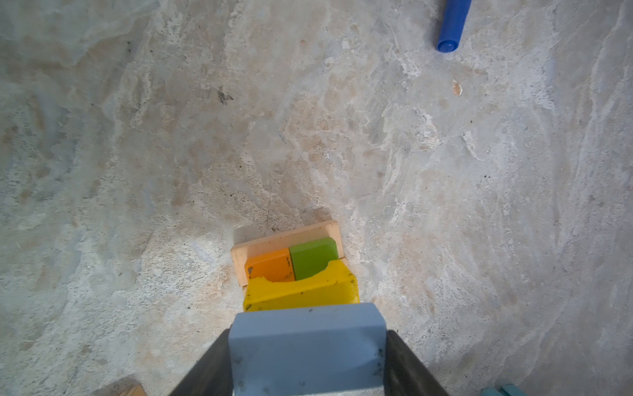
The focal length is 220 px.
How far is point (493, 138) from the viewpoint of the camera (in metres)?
0.195

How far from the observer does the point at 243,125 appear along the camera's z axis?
0.510ft

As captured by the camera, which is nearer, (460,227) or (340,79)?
(340,79)

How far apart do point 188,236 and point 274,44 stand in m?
0.136

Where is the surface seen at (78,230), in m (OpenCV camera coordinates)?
(-0.155, 0.019, 0.138)

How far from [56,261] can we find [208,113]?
133 mm

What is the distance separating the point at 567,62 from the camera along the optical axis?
8.04 inches

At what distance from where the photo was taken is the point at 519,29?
0.194 meters

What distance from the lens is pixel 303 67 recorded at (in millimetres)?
162

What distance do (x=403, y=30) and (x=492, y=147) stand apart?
4.48 inches

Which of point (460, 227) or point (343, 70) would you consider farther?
point (460, 227)

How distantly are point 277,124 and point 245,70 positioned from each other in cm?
3.8

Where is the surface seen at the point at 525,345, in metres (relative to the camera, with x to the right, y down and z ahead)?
(0.197, 0.130, 0.214)

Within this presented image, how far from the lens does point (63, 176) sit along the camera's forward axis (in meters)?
0.135

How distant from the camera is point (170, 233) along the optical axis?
0.488 feet

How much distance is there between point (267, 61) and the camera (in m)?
0.157

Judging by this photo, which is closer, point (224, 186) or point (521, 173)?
point (224, 186)

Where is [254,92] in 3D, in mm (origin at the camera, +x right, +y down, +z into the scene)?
(-43, -67, 156)

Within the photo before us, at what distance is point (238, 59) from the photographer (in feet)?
0.502

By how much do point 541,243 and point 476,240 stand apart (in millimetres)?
67

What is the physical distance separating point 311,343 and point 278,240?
0.075 meters
